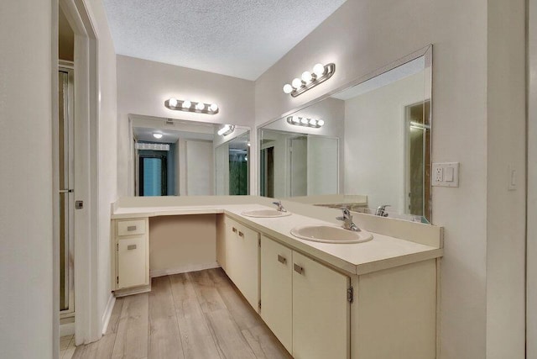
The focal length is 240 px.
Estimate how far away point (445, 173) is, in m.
1.147
